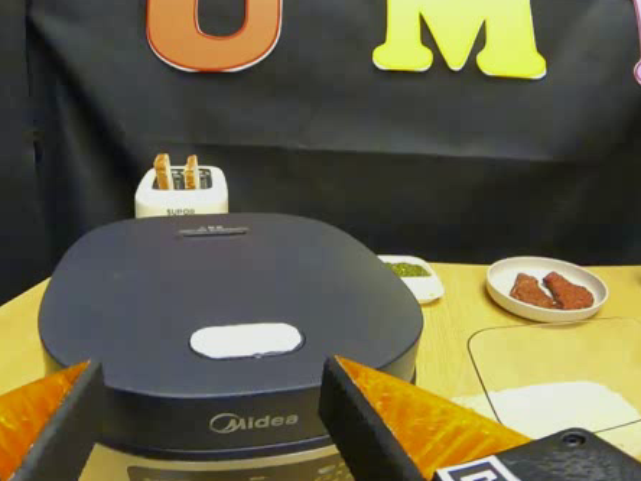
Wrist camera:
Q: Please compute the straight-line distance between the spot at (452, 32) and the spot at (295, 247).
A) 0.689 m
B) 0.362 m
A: A
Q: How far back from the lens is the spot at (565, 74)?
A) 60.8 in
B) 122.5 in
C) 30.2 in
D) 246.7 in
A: C
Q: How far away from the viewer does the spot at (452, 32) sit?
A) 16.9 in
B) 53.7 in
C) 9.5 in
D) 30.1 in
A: D
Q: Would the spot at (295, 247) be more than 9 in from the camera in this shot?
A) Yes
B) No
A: A
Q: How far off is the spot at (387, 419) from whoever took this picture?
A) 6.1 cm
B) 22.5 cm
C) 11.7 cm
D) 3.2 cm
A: C
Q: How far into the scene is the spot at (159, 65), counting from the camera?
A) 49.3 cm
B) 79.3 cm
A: B
